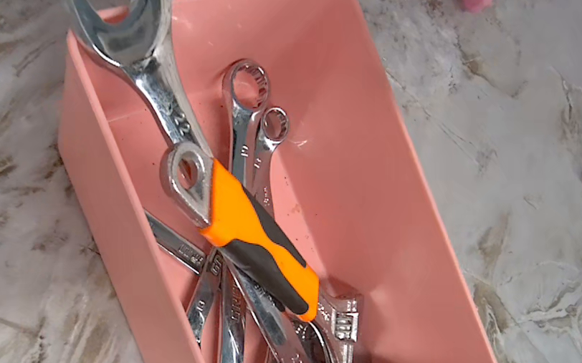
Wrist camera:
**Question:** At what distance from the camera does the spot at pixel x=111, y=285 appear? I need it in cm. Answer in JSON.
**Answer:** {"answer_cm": 23.7}

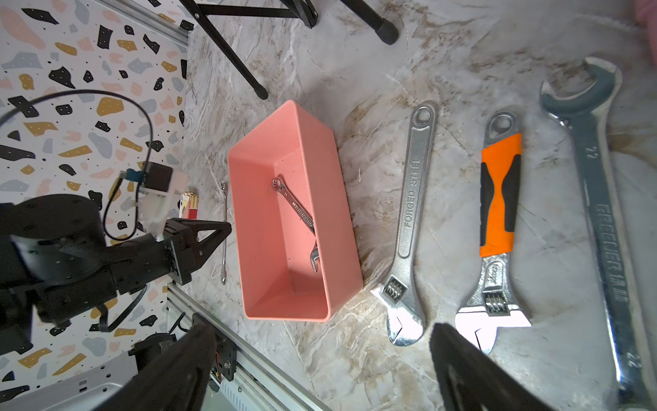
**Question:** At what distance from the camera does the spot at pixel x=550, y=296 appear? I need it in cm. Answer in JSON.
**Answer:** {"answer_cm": 18.9}

